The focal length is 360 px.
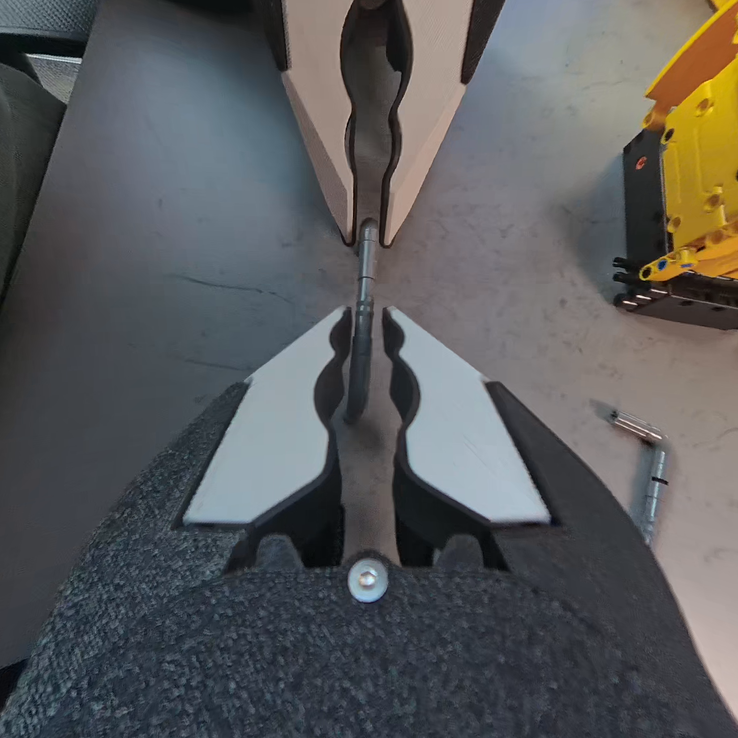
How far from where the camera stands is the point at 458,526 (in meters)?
0.068

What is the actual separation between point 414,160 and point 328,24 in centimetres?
5.1

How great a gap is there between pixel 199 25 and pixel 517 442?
0.269 m

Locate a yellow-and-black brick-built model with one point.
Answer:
[723, 177]

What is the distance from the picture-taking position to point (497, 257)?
0.185m

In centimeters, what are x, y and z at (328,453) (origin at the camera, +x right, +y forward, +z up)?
(-0.8, 7.7, -1.7)

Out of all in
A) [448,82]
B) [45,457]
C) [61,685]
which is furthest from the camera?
[45,457]

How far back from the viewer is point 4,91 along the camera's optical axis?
152 mm

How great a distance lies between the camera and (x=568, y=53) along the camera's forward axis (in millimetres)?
217

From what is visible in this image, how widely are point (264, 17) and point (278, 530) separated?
153 millimetres

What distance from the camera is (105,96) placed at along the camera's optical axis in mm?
177

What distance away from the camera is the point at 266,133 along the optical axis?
0.184 metres

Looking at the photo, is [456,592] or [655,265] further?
[655,265]

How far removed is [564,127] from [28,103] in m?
0.280

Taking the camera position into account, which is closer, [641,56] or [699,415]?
[699,415]

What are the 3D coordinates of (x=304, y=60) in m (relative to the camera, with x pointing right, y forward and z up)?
(-0.022, 0.118, 0.107)

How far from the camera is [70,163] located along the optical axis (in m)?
0.169

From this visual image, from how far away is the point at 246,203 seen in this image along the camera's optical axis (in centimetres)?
17.5
